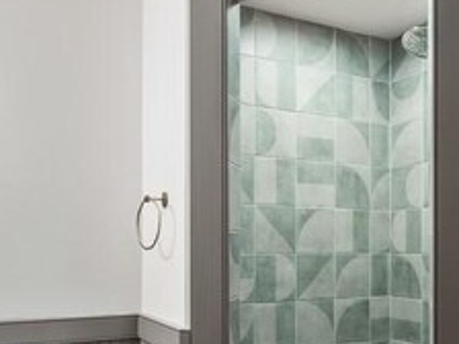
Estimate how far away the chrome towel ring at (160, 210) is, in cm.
217.6
